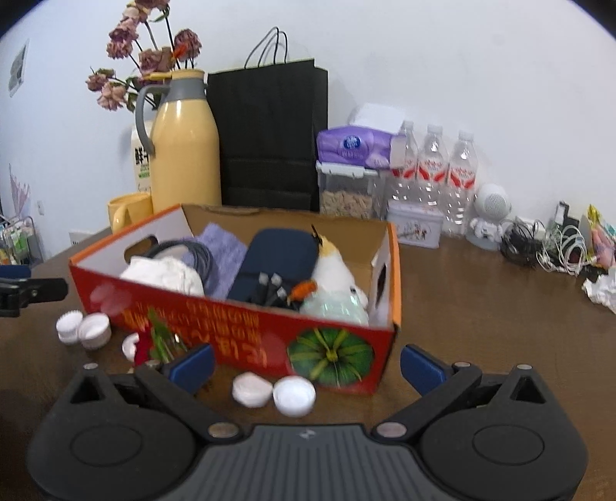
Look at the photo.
| nearer of the red cardboard box at (239, 328) and the spot at (247, 100) | The red cardboard box at (239, 328). |
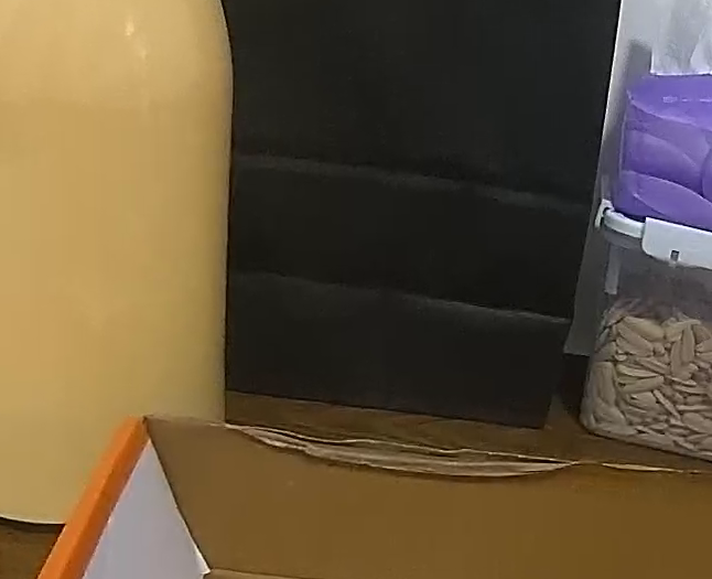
| nearer of the open box at (569, 545) and the spot at (165, 378) | The open box at (569, 545). |
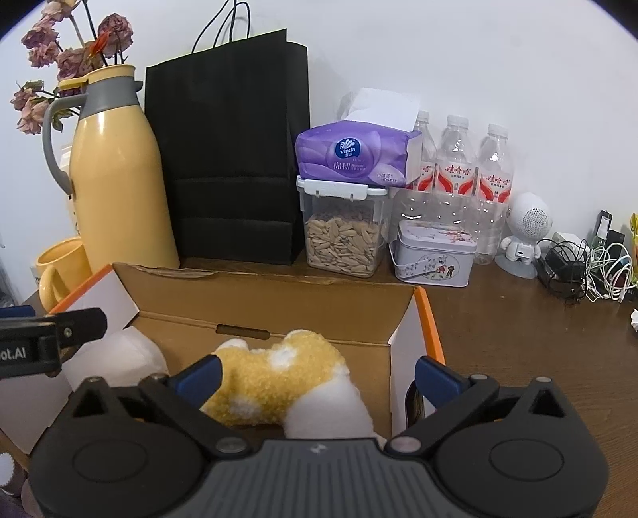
| nearer of the yellow-and-white plush at (279, 375) and the seed jar at (343, 239) | The yellow-and-white plush. |
